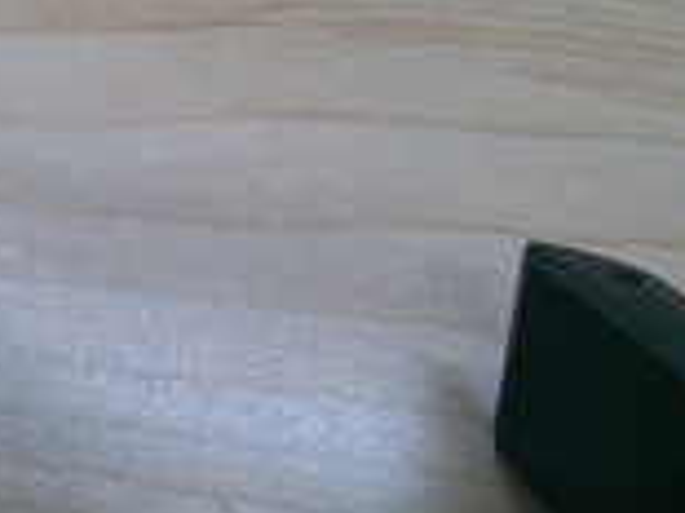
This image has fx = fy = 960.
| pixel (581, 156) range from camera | 135 millimeters |
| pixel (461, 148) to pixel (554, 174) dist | 12 millimeters |
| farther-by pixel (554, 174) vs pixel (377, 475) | 26 millimeters |
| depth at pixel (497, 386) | 115 millimeters |
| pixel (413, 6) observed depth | 143 millimeters |
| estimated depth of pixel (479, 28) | 143 millimeters |
